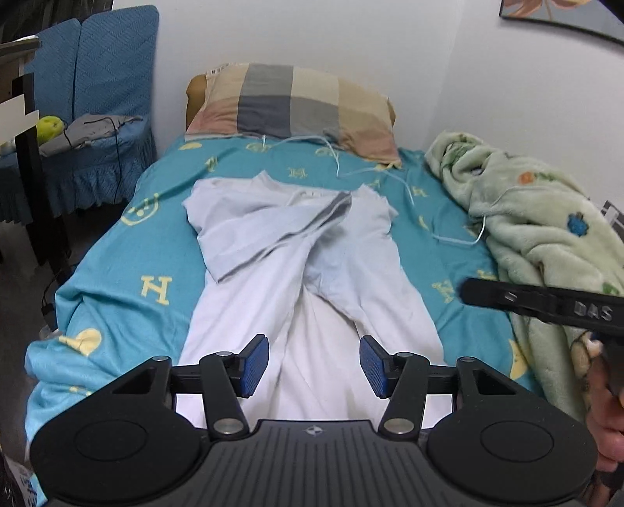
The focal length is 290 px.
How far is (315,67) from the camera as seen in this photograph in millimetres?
1006

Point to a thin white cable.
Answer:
(463,242)

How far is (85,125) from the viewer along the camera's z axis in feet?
2.17

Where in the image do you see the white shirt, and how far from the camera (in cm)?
(312, 281), 35.0 cm

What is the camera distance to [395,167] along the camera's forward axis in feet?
2.90

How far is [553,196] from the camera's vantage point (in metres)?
0.41

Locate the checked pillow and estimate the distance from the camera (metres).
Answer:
(293,103), 0.858 metres

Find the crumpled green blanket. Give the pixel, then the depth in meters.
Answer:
(538, 226), 0.404 meters

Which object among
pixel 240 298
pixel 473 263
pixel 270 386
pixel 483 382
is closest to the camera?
pixel 483 382

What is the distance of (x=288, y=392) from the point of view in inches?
8.48

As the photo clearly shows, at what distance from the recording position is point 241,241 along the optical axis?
0.35 metres

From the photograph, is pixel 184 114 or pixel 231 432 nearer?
pixel 231 432

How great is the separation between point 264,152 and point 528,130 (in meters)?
0.91

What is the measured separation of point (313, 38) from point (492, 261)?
1085 millimetres

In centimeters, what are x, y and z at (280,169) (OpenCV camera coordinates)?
(-8.1, -24.0, 64.6)

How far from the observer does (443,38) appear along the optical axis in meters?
0.96

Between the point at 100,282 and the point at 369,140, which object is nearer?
the point at 100,282

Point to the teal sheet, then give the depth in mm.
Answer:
(129, 273), 325 mm

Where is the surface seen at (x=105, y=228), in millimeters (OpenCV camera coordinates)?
(-895, -190, 1000)

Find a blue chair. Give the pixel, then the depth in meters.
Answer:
(98,98), 0.776 meters

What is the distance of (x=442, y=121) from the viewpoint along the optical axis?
1.20 metres

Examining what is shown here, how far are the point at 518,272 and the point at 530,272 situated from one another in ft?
0.09

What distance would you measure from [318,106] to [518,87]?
0.78m
